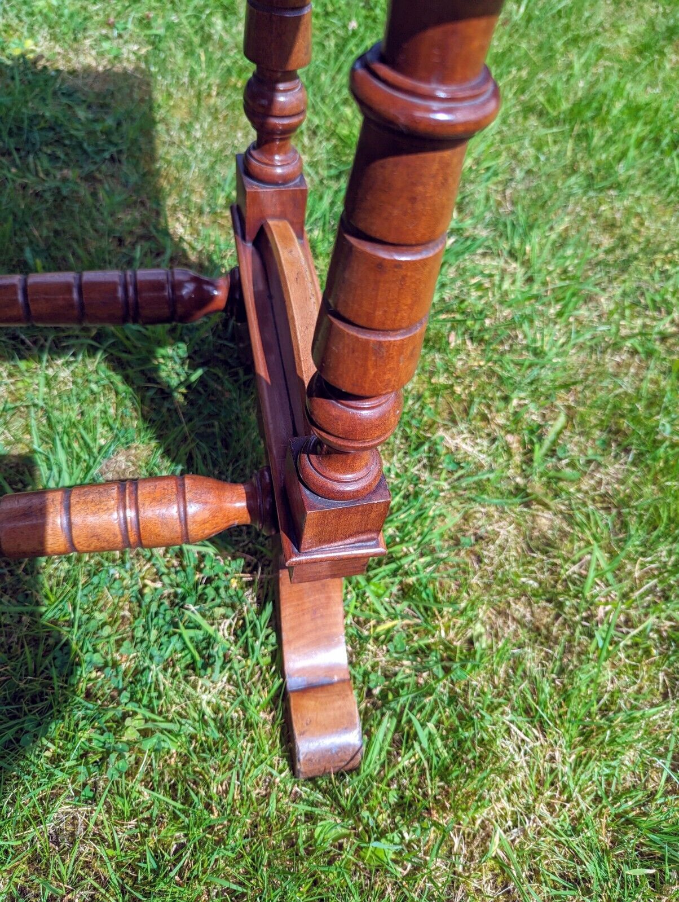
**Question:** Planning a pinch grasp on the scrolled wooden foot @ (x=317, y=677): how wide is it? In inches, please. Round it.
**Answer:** I'd put it at 2 in.

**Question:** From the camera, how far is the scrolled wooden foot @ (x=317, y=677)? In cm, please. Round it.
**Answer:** It's 84 cm away.

